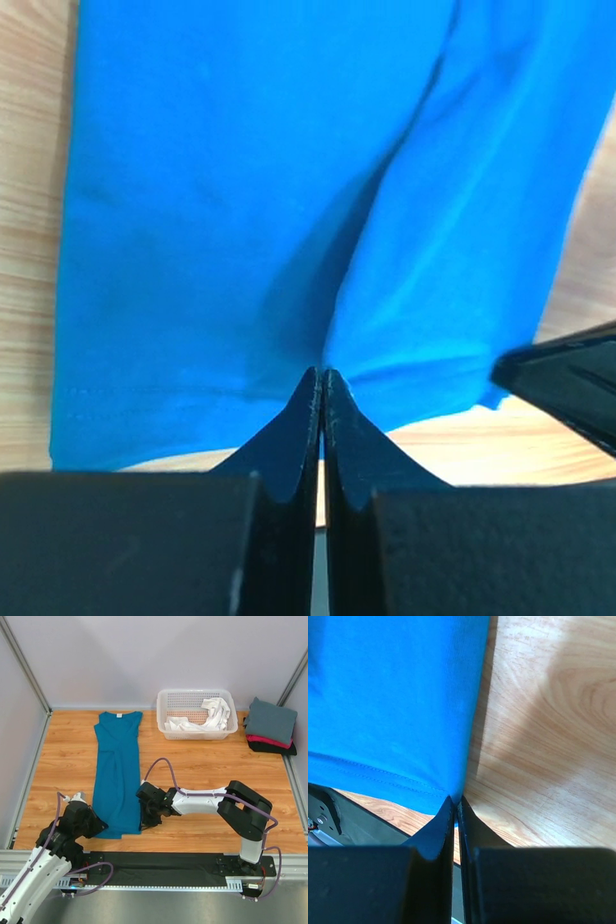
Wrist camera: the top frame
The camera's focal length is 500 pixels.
[request] How far off is pixel (x=230, y=132) from the blue cloth at (x=291, y=193)?
[reply] 3 centimetres
[request] Please tell me whether pixel (x=217, y=87) or pixel (x=590, y=530) is farther from the camera.
[reply] pixel (x=217, y=87)
[request] How far is the blue cloth at (x=291, y=193) from where the picture was taken?
[reply] 16 centimetres
[request] What distance is pixel (x=2, y=105) from the camera at?
[reply] 11 centimetres
[request] I'm trying to figure out if pixel (x=143, y=72) or pixel (x=168, y=299) is closer to the camera. Which?
[reply] pixel (x=143, y=72)
[request] What distance separates pixel (x=230, y=132) from the camera?
[reply] 14 centimetres
[request] What distance separates pixel (x=217, y=87) from pixel (x=2, y=105)?
[reply] 5 centimetres
